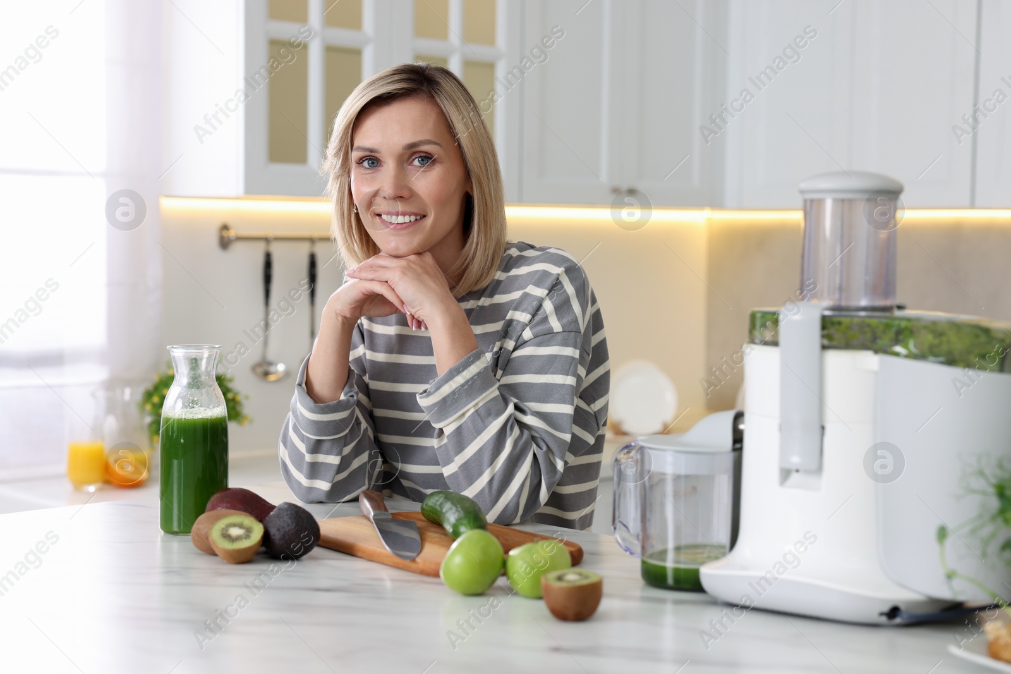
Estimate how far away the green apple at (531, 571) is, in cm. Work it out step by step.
Edge pixels: (505, 566), (571, 566)
Real size: about 6.2 cm
Size in pixels = 571 - 505 = 66 px
Focal length: about 1030 px
Depth = focal length * real size / size in pixels = 1030 * 6.2 / 66 = 96.8 cm
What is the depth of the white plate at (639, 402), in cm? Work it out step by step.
Edge pixels: (642, 360), (642, 435)
Real size: about 23.9 cm
Size in pixels = 435 - 360 = 75 px
Depth = focal length * real size / size in pixels = 1030 * 23.9 / 75 = 328.2 cm
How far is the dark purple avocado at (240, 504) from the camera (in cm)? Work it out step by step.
Edge pixels: (211, 497), (274, 508)
Real size: about 7.0 cm
Size in pixels = sqrt((274 - 211)^2 + (508 - 497)^2) = 64 px
Depth = focal length * real size / size in pixels = 1030 * 7.0 / 64 = 112.7 cm
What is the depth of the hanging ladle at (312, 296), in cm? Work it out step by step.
Edge pixels: (313, 238), (312, 342)
Real size: about 27.8 cm
Size in pixels = sqrt((313 - 312)^2 + (342 - 238)^2) = 104 px
Depth = focal length * real size / size in pixels = 1030 * 27.8 / 104 = 275.3 cm
